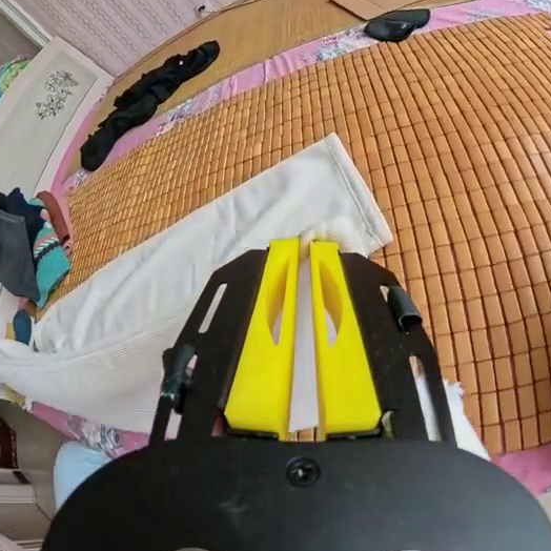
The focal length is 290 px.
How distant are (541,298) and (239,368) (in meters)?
0.36

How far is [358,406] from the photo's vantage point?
63mm

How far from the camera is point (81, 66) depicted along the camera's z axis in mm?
1223

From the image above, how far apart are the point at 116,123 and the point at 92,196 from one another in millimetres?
287

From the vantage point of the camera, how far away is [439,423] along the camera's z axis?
0.06 meters

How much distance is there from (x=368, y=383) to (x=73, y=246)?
40.60 inches

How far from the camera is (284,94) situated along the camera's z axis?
58.0 centimetres

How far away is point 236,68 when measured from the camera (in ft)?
2.42

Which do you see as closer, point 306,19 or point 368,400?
point 368,400

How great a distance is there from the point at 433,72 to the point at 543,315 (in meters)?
0.46

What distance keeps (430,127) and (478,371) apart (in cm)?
36.3

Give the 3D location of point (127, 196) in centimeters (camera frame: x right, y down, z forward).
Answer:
(-42.0, -21.1, 75.7)

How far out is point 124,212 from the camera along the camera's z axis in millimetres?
729

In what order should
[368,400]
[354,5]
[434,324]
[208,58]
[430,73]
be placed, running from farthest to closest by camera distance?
1. [208,58]
2. [354,5]
3. [430,73]
4. [434,324]
5. [368,400]

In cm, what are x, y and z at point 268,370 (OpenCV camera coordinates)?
(-0.2, 2.4, 7.3)

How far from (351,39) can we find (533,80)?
0.43 metres

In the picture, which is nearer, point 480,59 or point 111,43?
point 480,59

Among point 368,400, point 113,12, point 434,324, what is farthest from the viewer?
point 113,12

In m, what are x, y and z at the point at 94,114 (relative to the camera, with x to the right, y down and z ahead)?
(-1.005, -0.826, 1.276)

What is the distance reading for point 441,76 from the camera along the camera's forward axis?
1.315 ft

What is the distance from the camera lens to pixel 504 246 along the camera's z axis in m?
0.29

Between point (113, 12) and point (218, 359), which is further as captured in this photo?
point (113, 12)

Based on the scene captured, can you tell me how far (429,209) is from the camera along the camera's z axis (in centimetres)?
35.5
